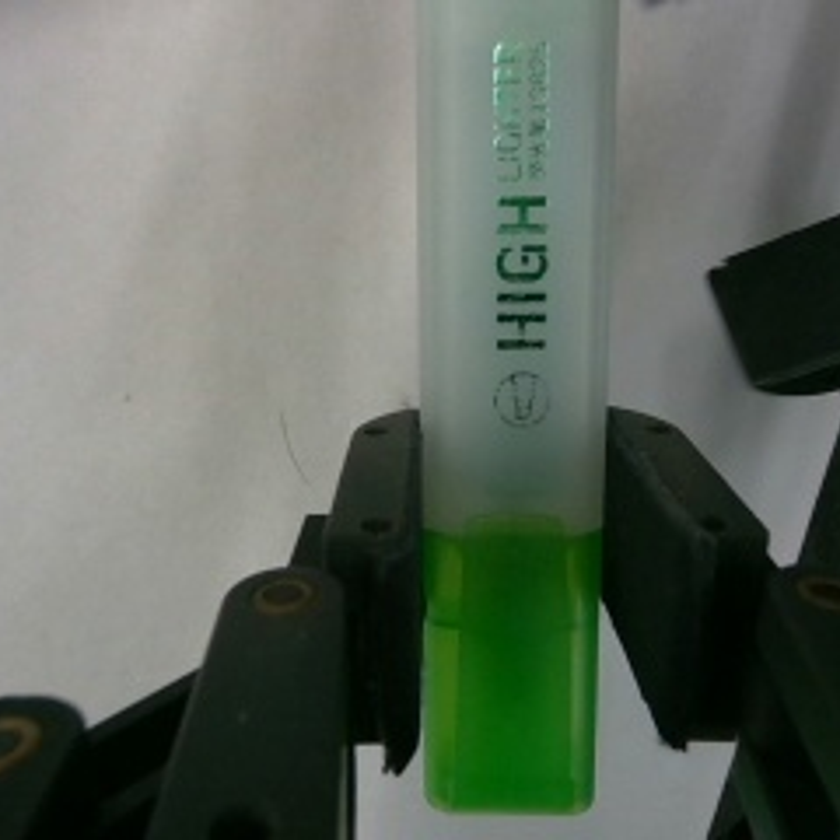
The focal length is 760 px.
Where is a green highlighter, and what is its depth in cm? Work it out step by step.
Position in the image: (512, 435)
Opposite edges: (421, 407), (603, 407)
Apparent span = 603 - 421 = 182 px
Real span: about 2.0 cm
Depth = focal length * real span / apparent span = 760 * 2.0 / 182 = 8.4 cm
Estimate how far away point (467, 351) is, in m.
0.079
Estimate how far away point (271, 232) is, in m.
0.147
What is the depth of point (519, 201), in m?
0.077
